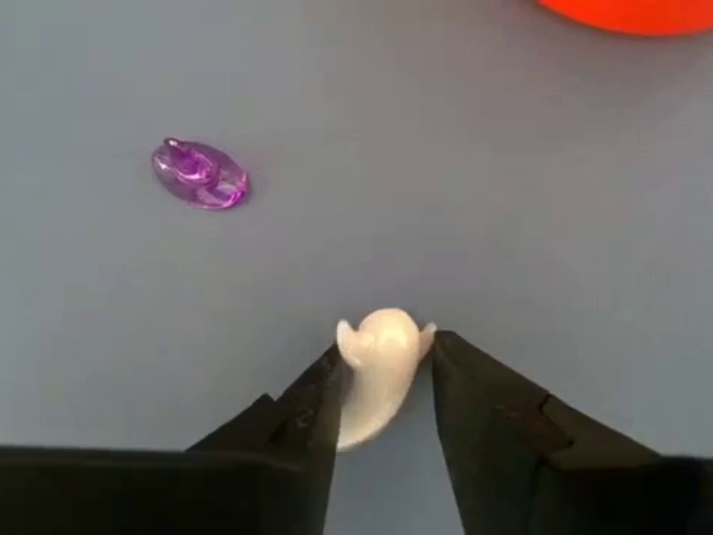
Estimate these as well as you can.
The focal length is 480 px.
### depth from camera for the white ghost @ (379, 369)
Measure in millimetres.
99 mm

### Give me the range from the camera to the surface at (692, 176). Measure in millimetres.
116 mm

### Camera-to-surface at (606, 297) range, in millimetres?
112 mm

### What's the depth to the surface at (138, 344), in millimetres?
107 mm

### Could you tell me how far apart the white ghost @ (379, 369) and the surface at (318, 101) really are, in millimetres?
64 mm

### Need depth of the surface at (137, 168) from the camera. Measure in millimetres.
112 mm

